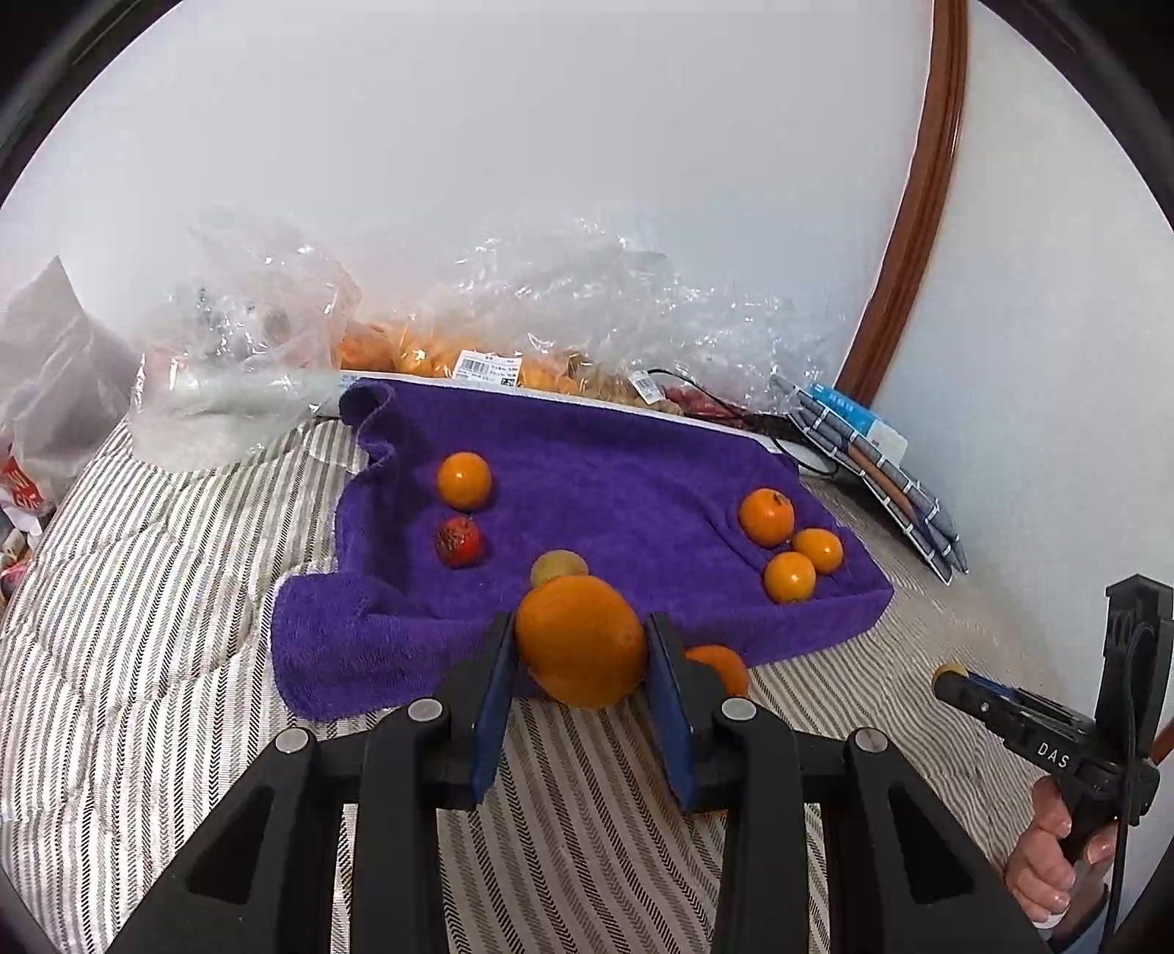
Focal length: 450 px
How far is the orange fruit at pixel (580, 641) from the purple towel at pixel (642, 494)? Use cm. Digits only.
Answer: 22.2
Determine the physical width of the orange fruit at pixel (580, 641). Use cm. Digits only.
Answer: 3.1
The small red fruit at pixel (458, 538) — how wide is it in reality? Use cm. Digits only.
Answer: 2.4
